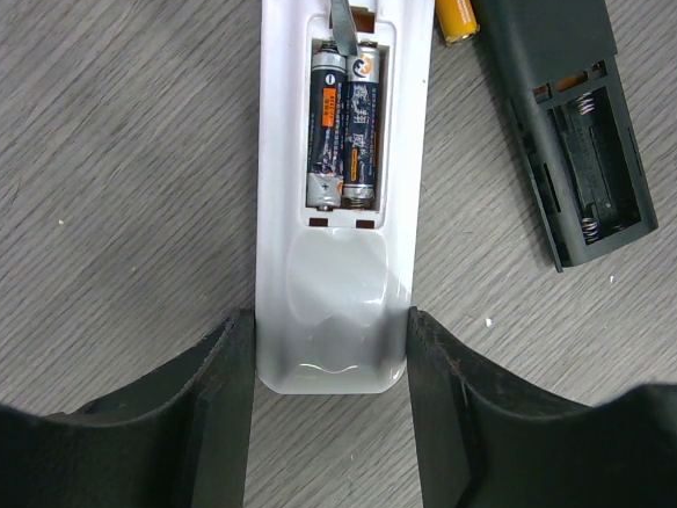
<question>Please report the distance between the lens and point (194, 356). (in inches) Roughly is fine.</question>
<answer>4 in</answer>
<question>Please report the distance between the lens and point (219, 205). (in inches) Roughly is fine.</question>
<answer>6 in</answer>
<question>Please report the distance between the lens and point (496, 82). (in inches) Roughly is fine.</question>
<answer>6 in</answer>
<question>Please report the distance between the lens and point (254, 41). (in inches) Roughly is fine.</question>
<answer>6 in</answer>
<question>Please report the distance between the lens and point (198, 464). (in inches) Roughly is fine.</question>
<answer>3 in</answer>
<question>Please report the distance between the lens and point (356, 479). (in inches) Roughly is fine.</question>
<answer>6 in</answer>
